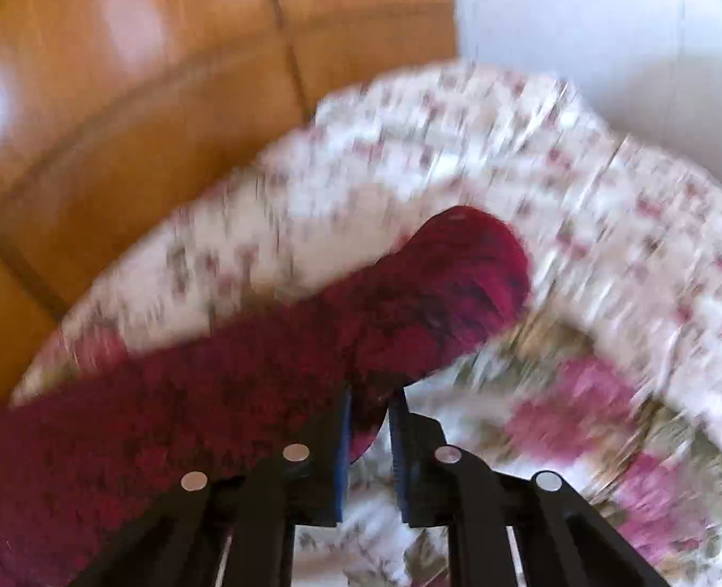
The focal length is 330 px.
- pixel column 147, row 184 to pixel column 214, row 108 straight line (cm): 11.7
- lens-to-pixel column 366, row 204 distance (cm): 26.0
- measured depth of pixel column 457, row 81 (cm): 33.0
